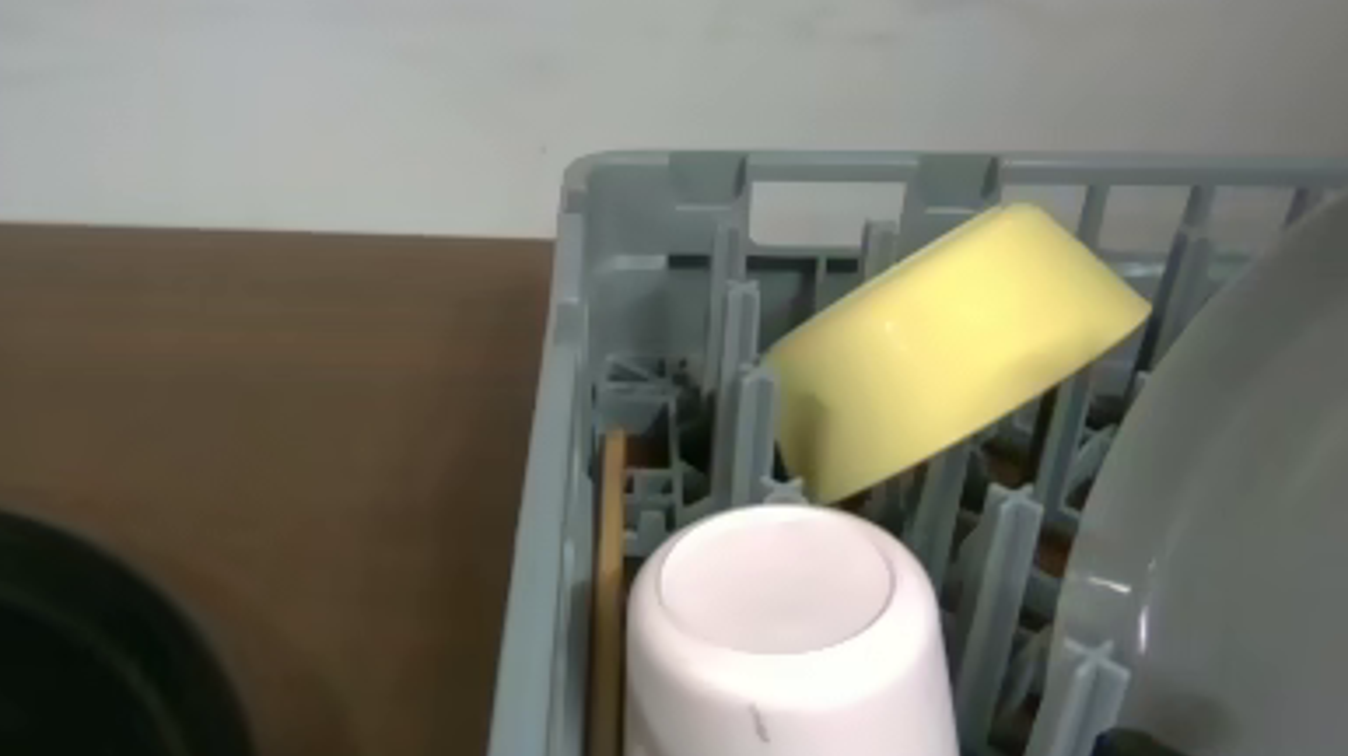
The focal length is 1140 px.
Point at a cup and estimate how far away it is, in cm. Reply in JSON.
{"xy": [789, 736], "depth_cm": 20.0}
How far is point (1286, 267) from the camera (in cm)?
22.9
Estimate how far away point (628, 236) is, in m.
0.451
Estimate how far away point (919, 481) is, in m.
0.325
